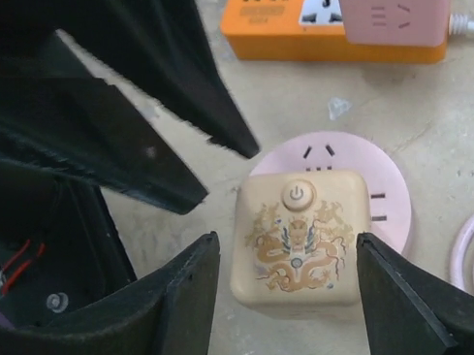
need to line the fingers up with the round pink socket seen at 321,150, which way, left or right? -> Right
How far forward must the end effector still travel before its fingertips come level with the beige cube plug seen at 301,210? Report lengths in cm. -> 2.6 cm
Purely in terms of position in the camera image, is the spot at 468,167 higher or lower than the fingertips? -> Higher
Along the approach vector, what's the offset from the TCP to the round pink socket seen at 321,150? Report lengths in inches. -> 3.9 in
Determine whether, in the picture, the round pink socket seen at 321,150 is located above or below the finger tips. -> Above
